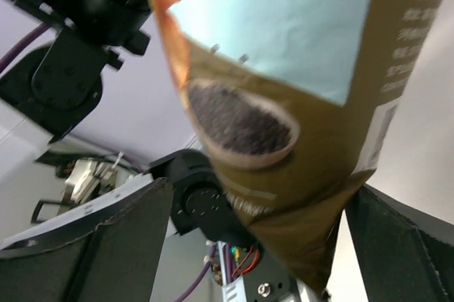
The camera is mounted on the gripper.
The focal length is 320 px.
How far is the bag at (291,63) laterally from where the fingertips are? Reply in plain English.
Looks like 0.4 in to the right.
